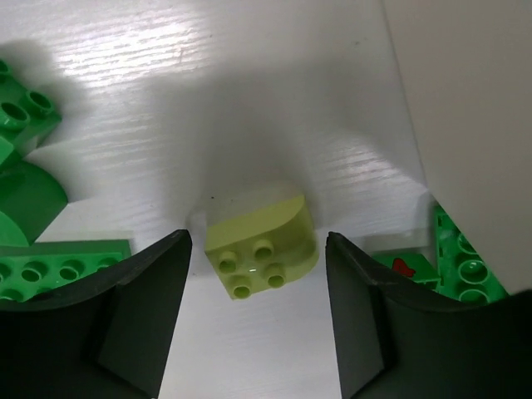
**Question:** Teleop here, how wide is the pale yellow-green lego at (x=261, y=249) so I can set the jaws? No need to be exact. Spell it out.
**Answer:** four centimetres

